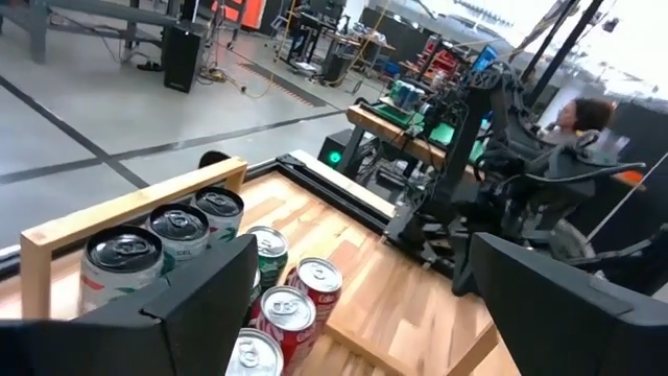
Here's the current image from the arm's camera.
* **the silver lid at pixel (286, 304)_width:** 5.4 cm
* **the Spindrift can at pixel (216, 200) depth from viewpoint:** 37.4 cm
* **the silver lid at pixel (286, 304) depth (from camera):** 33.7 cm
